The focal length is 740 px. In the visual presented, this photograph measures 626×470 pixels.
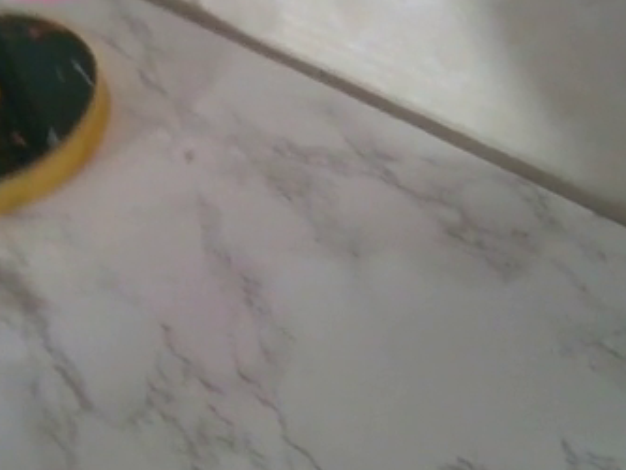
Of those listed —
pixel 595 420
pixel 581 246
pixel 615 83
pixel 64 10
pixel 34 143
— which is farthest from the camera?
pixel 64 10

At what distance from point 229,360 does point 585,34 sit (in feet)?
0.731

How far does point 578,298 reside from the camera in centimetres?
36.1

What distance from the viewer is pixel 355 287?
37.3 centimetres

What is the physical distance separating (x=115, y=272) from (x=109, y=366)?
0.055 meters

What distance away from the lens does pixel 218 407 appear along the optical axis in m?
0.338

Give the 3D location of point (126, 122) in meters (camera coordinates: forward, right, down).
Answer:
(0.454, -0.110, -0.065)

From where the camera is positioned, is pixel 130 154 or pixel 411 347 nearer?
pixel 411 347

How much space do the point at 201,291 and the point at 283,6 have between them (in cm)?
18.5

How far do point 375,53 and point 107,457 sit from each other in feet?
0.860

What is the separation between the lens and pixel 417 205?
0.402 m

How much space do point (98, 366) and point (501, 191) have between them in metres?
0.229

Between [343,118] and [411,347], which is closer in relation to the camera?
[411,347]

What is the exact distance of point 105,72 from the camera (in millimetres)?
481

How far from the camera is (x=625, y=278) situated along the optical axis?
366 millimetres

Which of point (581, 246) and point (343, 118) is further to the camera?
point (343, 118)

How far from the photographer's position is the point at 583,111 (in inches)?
14.47

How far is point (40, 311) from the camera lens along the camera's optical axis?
377 mm

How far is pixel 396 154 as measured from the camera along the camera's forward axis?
0.425m

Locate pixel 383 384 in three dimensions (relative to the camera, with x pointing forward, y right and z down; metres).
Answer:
(0.339, 0.033, 0.070)

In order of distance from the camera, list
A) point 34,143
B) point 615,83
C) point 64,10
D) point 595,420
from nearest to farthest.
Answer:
point 595,420 < point 615,83 < point 34,143 < point 64,10

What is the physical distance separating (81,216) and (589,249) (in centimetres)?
27.2

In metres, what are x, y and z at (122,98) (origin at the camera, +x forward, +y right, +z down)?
(0.466, -0.114, -0.081)
